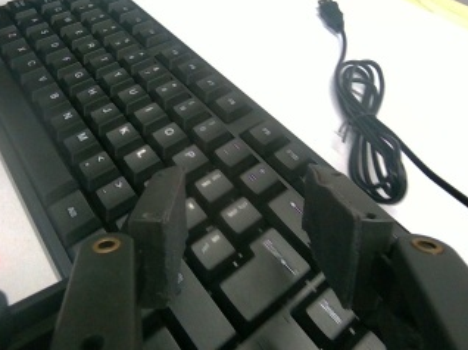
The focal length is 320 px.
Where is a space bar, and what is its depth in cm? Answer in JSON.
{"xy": [53, 184], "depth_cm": 14.8}
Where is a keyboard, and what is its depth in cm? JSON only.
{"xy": [108, 106], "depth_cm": 17.5}
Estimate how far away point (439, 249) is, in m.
0.07
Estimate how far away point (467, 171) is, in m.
0.19
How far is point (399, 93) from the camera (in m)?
0.23
